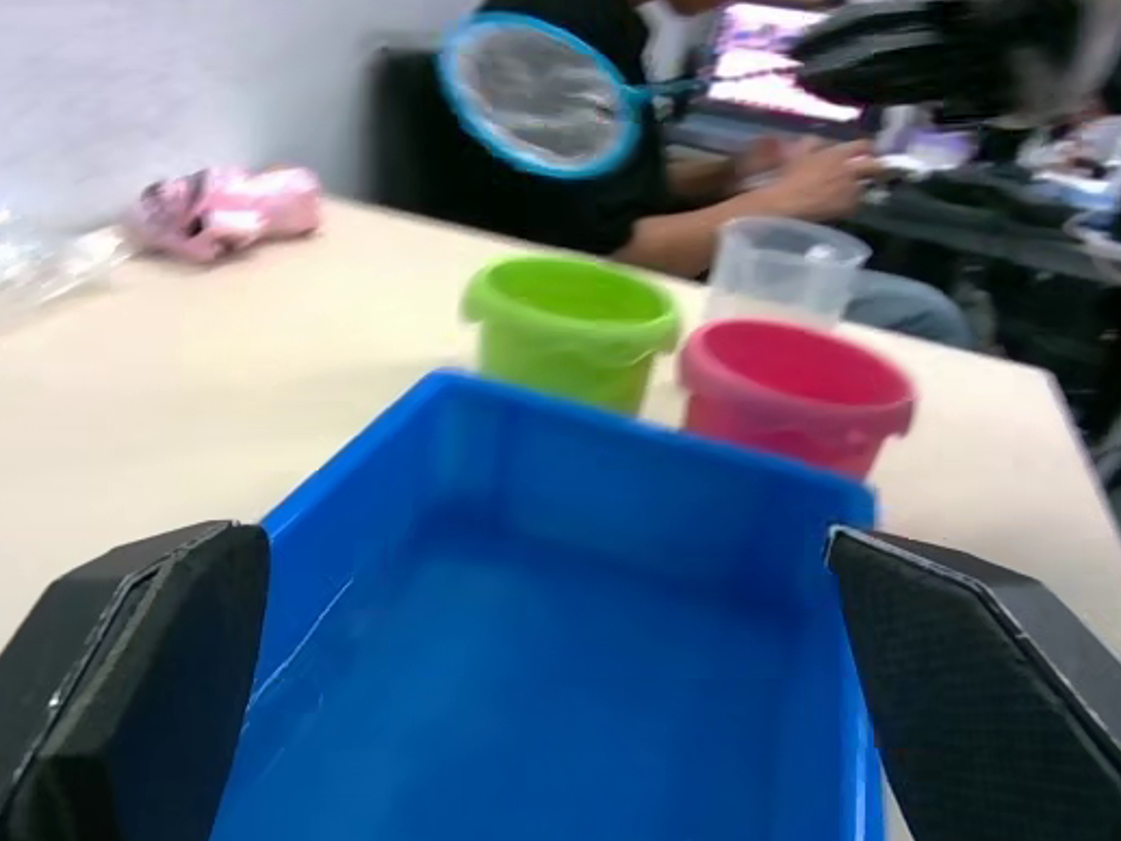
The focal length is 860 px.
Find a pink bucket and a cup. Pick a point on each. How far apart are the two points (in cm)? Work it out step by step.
Pink bucket: at (803, 408), depth ≈ 37.2 cm
Cup: at (790, 272), depth ≈ 54.1 cm
Gap across the image ≈ 11.6 cm
Depth gap = 54.1 - 37.2 = 16.9 cm
Distance = √(gap across the image² + depth gap²) = √(11.6² + 16.9²) = 20.5 cm
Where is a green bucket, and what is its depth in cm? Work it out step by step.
Location: (577, 330)
Edges: (464, 297), (660, 350)
Apparent size = √((660 - 464)² + (350 - 297)²) = 203 px
Physical size ≈ 10.4 cm
Depth = focal length × physical size / apparent size = 860 × 10.4 / 203 = 44.1 cm
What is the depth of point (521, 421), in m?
0.368
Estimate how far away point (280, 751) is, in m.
0.275
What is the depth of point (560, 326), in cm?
41.6
